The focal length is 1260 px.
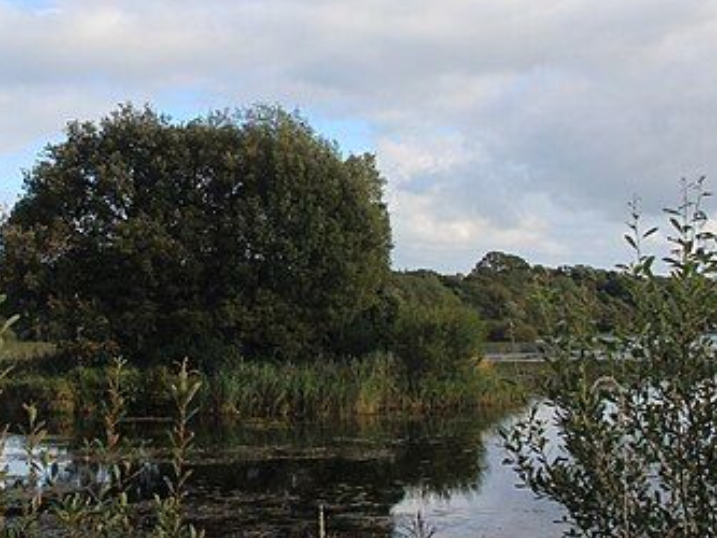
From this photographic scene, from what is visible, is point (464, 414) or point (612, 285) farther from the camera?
point (464, 414)

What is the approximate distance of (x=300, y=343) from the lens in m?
31.1

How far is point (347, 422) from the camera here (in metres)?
26.7

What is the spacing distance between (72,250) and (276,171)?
562cm

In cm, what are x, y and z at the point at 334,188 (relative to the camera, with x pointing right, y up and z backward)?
(-62, 204, -3212)

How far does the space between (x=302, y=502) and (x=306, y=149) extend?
59.7ft

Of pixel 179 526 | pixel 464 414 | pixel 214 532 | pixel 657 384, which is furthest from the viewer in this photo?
pixel 464 414

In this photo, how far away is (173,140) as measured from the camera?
3257 cm

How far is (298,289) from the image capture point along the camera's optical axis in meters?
31.5

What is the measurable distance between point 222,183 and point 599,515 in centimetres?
2732

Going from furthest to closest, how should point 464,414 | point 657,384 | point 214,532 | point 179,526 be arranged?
1. point 464,414
2. point 214,532
3. point 657,384
4. point 179,526

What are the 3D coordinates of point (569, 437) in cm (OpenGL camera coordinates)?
(87, -71, -559)

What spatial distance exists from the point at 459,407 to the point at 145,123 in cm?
1107

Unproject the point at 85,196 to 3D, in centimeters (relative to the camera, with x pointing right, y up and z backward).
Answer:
(-708, 186, -3224)

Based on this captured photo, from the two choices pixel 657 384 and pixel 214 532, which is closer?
pixel 657 384

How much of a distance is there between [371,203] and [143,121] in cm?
640

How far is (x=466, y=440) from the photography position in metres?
23.5

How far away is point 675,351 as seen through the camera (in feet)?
18.0

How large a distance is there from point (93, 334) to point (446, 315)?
28.1ft

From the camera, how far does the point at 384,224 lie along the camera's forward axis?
34.2m

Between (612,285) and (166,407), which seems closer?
(612,285)

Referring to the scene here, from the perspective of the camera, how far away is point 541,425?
5842mm

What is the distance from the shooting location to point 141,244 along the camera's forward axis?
30.7 metres
